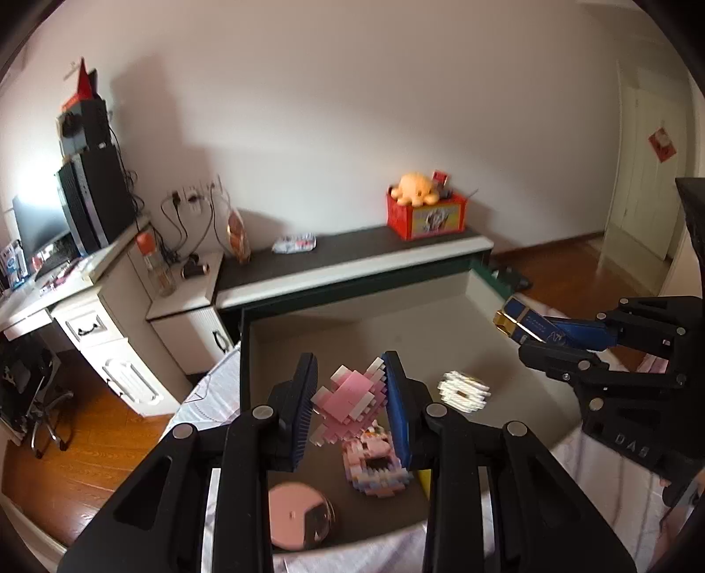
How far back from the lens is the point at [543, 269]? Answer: 1.565 m
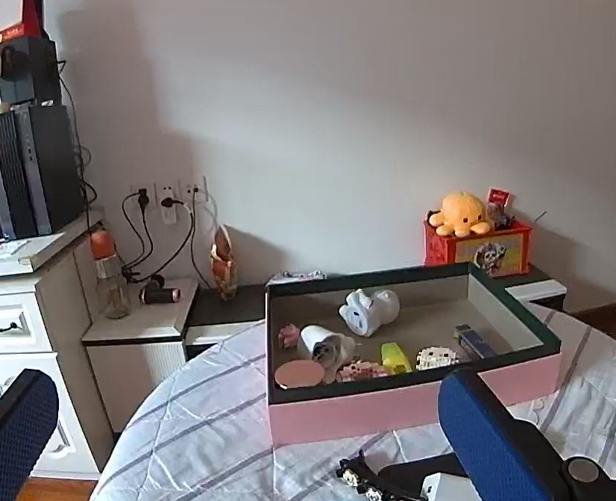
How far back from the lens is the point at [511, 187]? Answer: 1.579 m
